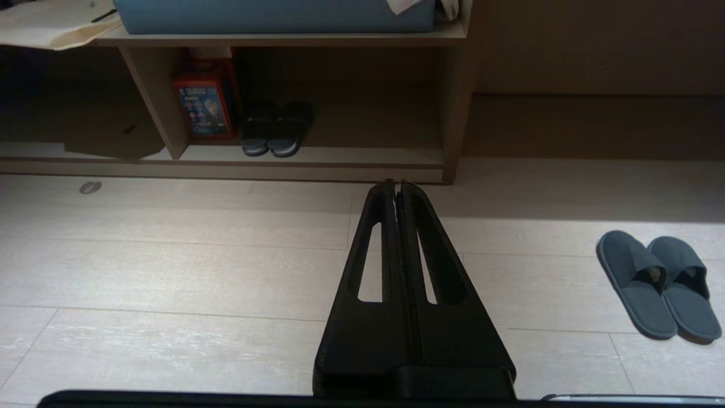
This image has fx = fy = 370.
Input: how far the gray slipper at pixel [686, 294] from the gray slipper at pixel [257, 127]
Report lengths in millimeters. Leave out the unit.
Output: 1168
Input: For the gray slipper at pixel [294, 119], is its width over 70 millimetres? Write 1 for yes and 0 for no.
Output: 1
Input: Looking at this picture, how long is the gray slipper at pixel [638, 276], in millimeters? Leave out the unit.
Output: 261
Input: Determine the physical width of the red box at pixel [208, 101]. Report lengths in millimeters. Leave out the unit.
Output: 158
